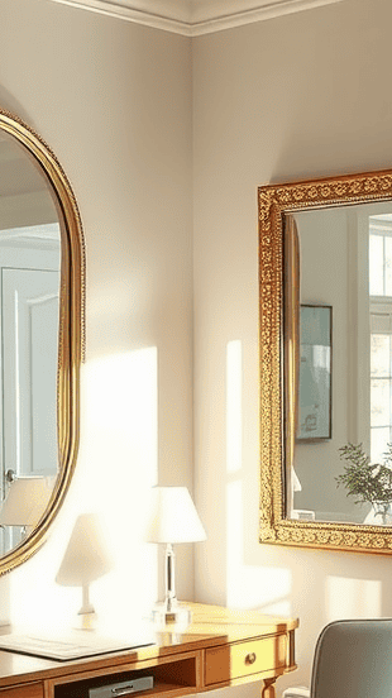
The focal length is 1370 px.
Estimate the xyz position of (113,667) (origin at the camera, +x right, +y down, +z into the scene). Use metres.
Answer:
(-0.21, 0.82, 3.46)

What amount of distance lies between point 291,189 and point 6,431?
1154mm

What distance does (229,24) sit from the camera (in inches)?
177

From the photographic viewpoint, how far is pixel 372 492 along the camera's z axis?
4045mm

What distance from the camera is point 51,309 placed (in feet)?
13.4

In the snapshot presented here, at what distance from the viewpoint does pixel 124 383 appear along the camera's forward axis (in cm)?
435

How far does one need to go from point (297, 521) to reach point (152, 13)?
1685mm

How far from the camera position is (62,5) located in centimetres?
421

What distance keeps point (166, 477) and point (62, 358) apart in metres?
0.62

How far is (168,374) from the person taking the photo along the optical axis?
4.50 m

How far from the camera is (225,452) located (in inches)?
177

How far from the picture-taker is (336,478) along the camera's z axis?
4.14 meters

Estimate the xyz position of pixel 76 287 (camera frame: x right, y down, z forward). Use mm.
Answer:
(-360, -184, 4153)

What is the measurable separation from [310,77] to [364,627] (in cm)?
198

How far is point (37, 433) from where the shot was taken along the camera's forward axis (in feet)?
13.2

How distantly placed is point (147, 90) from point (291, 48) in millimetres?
482

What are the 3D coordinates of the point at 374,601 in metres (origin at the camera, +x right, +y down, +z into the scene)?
(0.54, 0.76, 4.08)

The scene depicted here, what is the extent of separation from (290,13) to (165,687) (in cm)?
209
